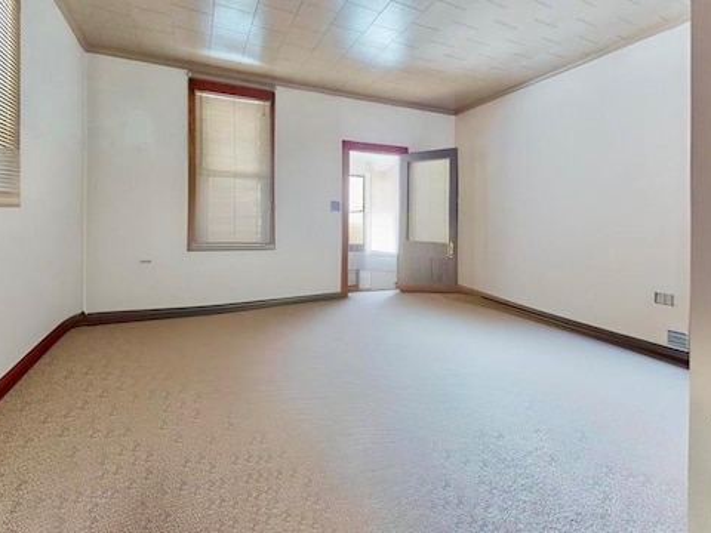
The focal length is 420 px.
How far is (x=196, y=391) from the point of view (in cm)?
242

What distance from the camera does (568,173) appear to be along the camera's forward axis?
14.1ft

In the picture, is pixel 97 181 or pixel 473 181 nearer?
pixel 97 181

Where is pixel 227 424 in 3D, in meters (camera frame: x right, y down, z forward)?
(-0.62, 0.76, 2.03)

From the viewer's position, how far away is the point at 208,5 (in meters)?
3.25

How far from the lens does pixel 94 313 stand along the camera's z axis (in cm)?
408

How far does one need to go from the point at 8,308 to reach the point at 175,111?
274 cm

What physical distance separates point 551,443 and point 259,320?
3047 millimetres

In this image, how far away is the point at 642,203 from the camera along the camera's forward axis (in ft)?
11.6

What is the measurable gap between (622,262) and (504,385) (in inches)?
77.1

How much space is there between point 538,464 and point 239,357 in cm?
209

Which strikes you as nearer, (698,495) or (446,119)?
(698,495)

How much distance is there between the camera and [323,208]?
536 cm

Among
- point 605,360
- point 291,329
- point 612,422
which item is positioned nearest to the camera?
point 612,422

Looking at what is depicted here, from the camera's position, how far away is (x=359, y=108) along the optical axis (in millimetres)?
5552

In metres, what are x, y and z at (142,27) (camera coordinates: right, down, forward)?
(-1.82, -2.05, 3.59)

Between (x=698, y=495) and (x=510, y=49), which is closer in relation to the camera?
(x=698, y=495)

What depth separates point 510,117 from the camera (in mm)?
5093

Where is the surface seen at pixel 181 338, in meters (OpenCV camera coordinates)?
(-1.49, 0.61, 3.59)

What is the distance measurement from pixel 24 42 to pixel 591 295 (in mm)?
4838

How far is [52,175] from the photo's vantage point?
3.18 meters

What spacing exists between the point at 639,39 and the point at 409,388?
345 cm

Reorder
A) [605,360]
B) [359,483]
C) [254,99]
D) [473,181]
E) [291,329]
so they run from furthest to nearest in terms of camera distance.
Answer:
[473,181], [254,99], [291,329], [605,360], [359,483]
